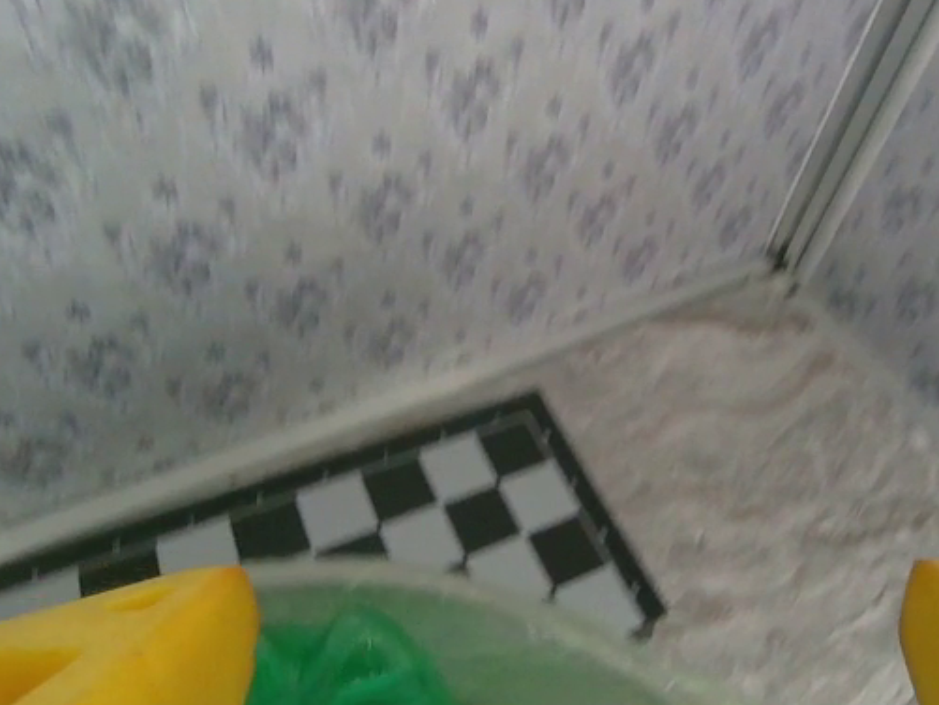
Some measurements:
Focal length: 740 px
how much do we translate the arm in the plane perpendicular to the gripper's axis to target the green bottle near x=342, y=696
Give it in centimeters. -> left 5.1 cm, down 7.0 cm
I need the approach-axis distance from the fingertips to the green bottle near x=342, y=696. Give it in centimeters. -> 4.0 cm
